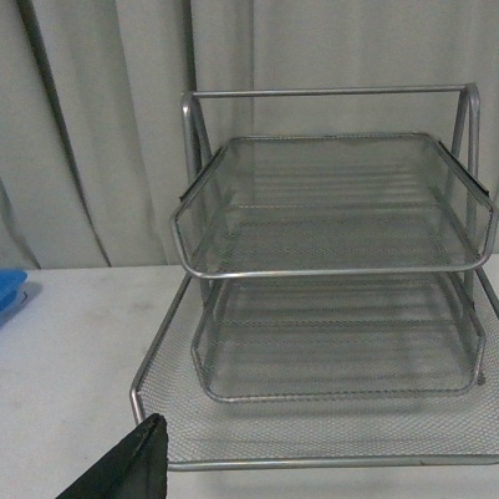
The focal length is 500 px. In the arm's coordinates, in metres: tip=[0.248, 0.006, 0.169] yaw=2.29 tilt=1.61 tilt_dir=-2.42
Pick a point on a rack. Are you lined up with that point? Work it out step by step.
Rack: at (335, 269)
Spot straight below the gripper: below the picture
Error right in the picture ≈ 0.006 m
Error up in the picture ≈ 0.256 m
Picture right, in the arm's axes = (cos(yaw), sin(yaw)) = (cos(2.29), sin(2.29)) = (-0.659, 0.752)
Picture up, in the arm's axes = (-sin(yaw), cos(yaw)) = (-0.752, -0.659)
Move = error right × picture right + error up × picture up = 0.006 × (-0.659, 0.752) + 0.256 × (-0.752, -0.659) = (-0.196, -0.164) m
Goal = tip + move = (0.248, 0.006) + (-0.196, -0.164) = (0.052, -0.158) m
Distance to move = √((-0.196)² + (-0.164)²) = 0.256 m
Lined up (within 0.02 m)? 0.256 ≥ 0.02, so no
